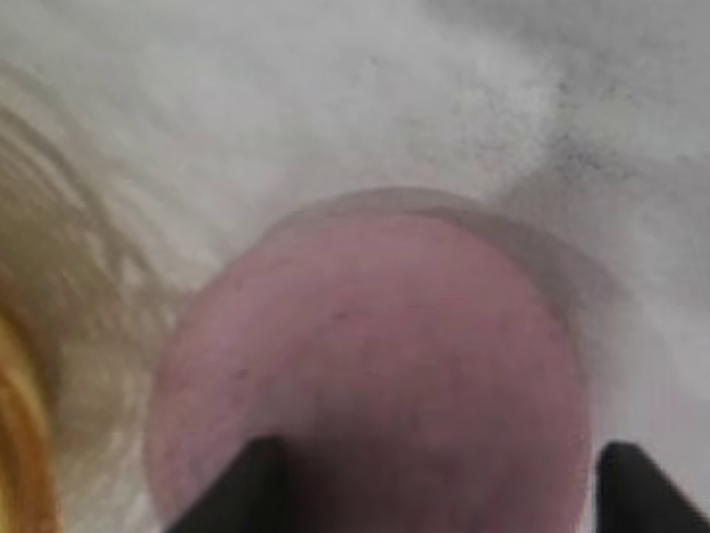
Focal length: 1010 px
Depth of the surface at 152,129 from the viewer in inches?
~5.7 inches

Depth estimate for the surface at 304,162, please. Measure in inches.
~5.5 inches

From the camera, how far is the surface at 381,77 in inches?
~5.2 inches

